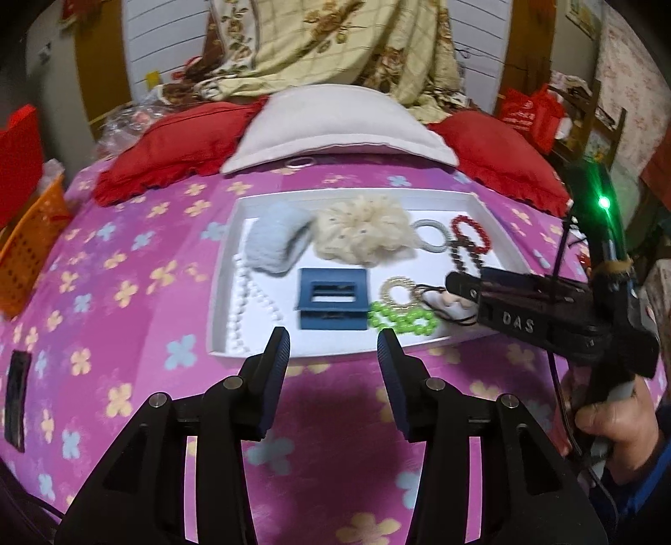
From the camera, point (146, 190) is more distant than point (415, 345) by 18.9 cm.
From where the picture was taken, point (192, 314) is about 23.3 cm away.
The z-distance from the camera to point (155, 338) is 21.1 cm.
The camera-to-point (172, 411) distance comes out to 6.3 cm.
